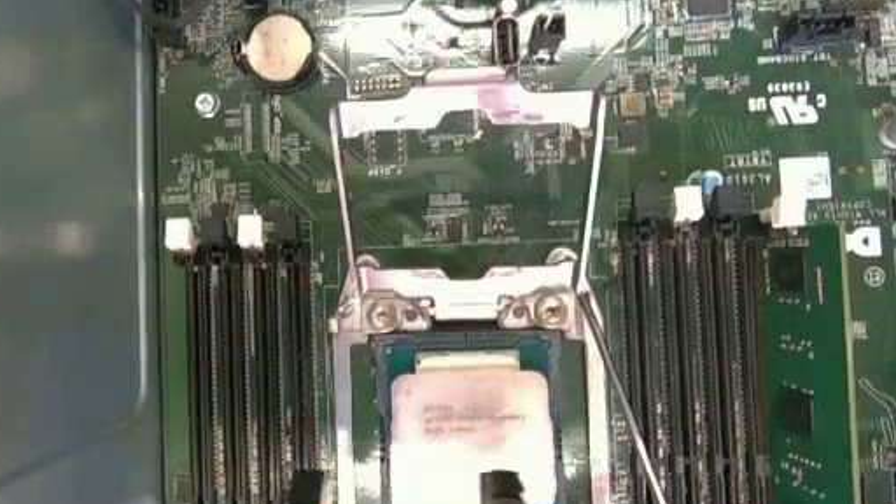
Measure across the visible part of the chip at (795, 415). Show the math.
True size ≈ 1.1 cm
Endpoints: (795, 389), (795, 433)
Size in the image = 433 - 389 = 44 px
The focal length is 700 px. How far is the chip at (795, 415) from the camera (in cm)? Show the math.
Depth = focal length × true size / size in the image = 700 × 1.1 / 44 = 17.5 cm
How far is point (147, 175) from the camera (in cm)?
20.8
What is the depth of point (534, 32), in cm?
19.4
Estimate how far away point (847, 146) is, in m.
0.188
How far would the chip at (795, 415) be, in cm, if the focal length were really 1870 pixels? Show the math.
Depth = focal length × true size / size in the image = 1870 × 1.1 / 44 = 46.8 cm
